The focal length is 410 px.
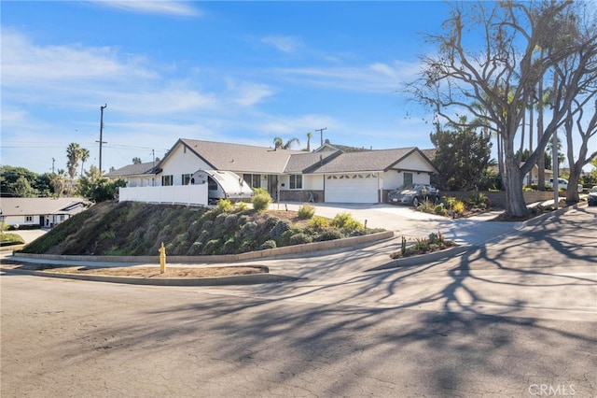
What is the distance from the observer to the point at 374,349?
4953 mm

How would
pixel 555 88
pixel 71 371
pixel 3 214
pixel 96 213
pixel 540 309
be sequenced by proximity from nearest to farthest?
pixel 71 371, pixel 540 309, pixel 555 88, pixel 96 213, pixel 3 214

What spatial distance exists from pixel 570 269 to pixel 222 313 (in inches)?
320

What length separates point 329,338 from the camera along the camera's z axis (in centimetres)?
552

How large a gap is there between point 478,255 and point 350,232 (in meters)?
5.40

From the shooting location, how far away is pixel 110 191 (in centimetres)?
3466

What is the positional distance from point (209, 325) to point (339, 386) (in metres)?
3.16

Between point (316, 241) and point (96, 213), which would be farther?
point (96, 213)

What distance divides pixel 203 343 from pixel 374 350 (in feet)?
7.60

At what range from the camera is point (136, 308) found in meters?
8.30

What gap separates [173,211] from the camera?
25.2 metres

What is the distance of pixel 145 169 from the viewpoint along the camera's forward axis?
141ft

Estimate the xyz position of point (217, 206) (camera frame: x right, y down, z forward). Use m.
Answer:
(-4.46, 0.44, 22.41)

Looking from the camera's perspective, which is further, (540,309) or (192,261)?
(192,261)

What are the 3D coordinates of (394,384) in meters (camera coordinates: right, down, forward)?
(0.94, 1.82, 3.98)

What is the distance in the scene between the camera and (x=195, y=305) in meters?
8.46

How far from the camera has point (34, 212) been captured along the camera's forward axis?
213ft

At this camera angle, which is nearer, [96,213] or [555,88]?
[555,88]

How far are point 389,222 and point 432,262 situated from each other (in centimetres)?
850

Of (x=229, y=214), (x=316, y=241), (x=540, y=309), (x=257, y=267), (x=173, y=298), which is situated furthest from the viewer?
(x=229, y=214)

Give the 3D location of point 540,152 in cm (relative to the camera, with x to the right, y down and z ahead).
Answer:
(1272, -243, 2130)

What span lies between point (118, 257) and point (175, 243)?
3347mm

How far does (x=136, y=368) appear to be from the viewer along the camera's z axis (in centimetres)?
472
